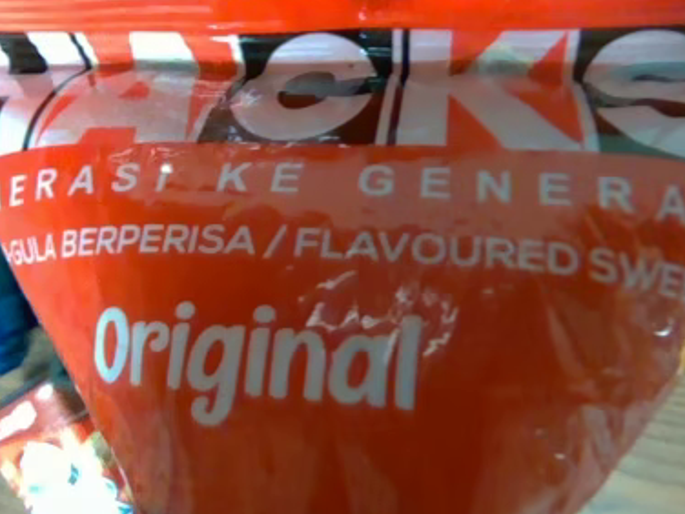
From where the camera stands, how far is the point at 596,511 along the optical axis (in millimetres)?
270

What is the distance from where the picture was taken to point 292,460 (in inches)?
2.36

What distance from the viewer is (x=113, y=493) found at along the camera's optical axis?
0.28 metres

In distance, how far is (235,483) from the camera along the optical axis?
6.0 cm

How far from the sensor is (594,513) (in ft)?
0.89

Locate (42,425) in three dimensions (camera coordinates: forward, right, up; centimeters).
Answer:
(27.5, -14.1, -8.0)

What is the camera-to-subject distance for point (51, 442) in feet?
0.91

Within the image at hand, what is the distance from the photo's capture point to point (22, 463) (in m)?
0.28

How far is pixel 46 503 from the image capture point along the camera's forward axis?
0.29m

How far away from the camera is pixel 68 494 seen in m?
0.28

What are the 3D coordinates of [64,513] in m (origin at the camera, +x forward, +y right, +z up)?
(0.289, -0.138, -0.127)
